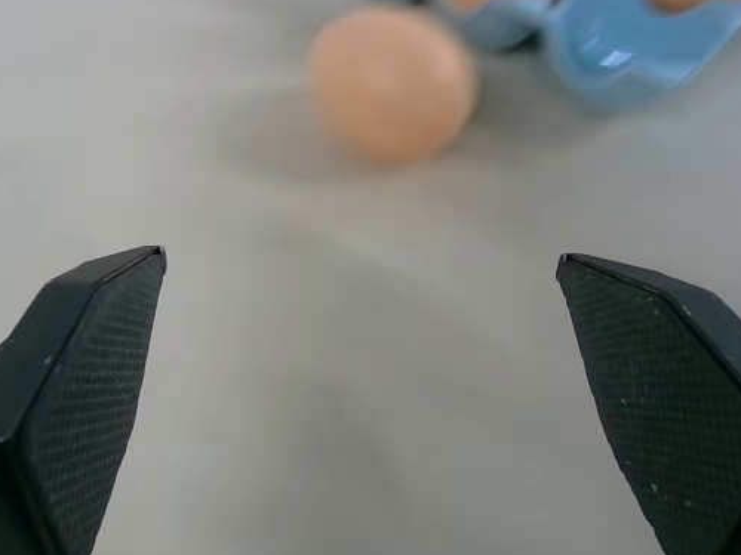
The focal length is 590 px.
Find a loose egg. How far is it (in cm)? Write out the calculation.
Pixel: (393, 79)
Opposite edges: (393, 6), (393, 163)
Span in the image = 163 - 6 = 157 px
True span ≈ 4.2 cm
Depth = focal length × true span / span in the image = 590 × 4.2 / 157 = 15.8 cm
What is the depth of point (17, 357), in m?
0.063
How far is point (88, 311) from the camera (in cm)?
7.0
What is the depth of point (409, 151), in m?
0.153
